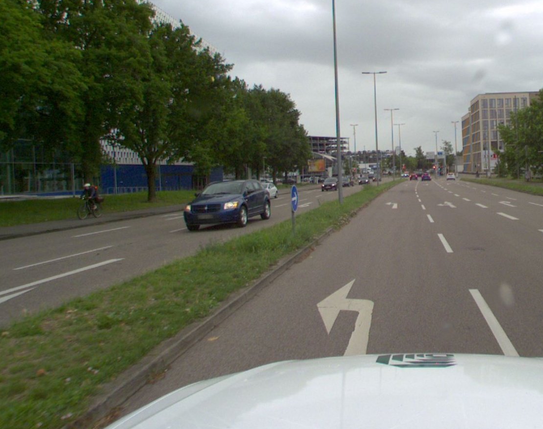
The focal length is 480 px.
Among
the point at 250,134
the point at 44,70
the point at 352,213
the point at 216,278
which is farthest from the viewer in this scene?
the point at 250,134

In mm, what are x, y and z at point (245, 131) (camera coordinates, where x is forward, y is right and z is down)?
(62659, -2595, -10305)

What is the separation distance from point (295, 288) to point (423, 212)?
13.1 meters

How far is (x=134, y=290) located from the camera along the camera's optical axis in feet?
21.6

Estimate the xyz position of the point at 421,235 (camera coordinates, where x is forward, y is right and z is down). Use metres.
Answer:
(11.54, 3.77, 0.55)

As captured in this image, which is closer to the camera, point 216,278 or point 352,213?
point 216,278

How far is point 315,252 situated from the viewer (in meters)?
9.58

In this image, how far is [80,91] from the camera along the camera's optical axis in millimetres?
28773

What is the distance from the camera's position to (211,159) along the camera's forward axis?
60733 mm

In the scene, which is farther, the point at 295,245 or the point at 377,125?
the point at 377,125

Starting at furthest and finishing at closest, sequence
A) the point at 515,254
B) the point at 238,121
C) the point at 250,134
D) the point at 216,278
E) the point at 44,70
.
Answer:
1. the point at 250,134
2. the point at 238,121
3. the point at 44,70
4. the point at 515,254
5. the point at 216,278

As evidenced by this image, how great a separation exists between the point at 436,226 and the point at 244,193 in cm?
670

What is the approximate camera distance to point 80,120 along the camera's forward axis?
95.5 ft

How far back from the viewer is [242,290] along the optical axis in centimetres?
633

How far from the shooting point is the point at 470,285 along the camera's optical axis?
19.8 ft

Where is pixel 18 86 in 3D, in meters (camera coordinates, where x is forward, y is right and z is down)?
(24.27, -10.34, -5.61)

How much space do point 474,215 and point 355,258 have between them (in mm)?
9571

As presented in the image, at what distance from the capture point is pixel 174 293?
629 centimetres

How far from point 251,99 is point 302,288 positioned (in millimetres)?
72787

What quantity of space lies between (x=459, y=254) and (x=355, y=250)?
209 cm

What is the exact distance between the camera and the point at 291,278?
289 inches

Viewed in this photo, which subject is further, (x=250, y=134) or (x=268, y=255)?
(x=250, y=134)

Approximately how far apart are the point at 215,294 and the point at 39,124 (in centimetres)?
3188
